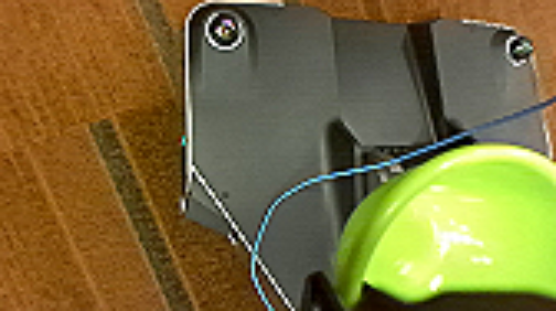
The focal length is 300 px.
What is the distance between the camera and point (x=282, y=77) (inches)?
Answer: about 17.7 inches
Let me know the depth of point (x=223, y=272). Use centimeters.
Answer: about 70.7 centimeters
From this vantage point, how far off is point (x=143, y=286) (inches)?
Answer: about 26.4 inches
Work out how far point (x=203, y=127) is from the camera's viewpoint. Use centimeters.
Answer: about 40.4 centimeters
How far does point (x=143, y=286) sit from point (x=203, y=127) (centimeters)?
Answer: about 46.9 centimeters
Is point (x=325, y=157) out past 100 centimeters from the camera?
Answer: no
